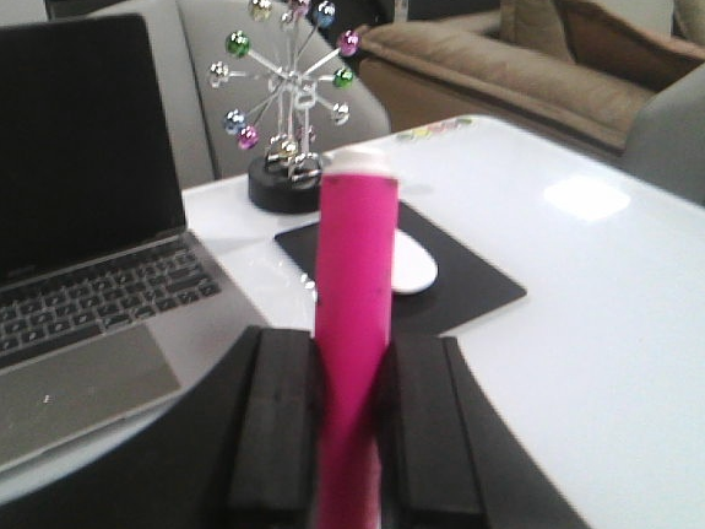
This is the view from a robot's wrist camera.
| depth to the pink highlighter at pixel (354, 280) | 0.11 metres. |
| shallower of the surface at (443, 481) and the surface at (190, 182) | The surface at (443, 481). |
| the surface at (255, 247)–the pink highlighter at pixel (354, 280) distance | 0.51 metres. |
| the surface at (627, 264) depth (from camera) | 0.59 metres. |
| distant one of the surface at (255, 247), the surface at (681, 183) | The surface at (681, 183). |
